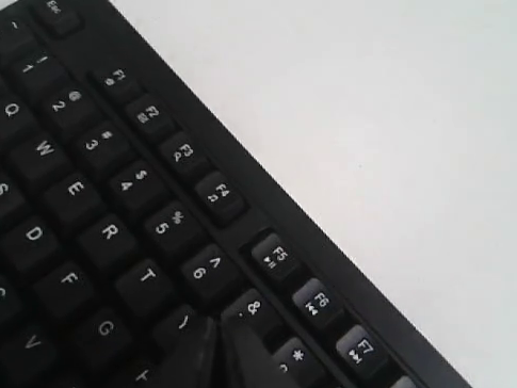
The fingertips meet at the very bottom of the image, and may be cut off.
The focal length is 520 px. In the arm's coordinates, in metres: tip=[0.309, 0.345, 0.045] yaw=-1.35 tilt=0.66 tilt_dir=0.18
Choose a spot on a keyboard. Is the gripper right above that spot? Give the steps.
Keyboard: at (67, 210)
Spot straight below the gripper: (208, 385)
Gap right in the image: about -0.045 m
Gap up in the image: about 0.053 m
Image right, in the arm's axes = (cos(yaw), sin(yaw)) = (cos(-1.35), sin(-1.35)) = (0.219, -0.976)
Image up, in the arm's axes = (-sin(yaw), cos(yaw)) = (0.976, 0.219)
Move = gap right * image right + gap up * image up = -0.045 * (0.219, -0.976) + 0.053 * (0.976, 0.219) = (0.042, 0.056) m
Target = tip + move = (0.309, 0.345) + (0.042, 0.056) = (0.351, 0.401) m
Length of the move = sqrt(0.042^2 + 0.056^2) = 0.070 m
Lined up (within 0.02 m)? 0.070 >= 0.02, so no
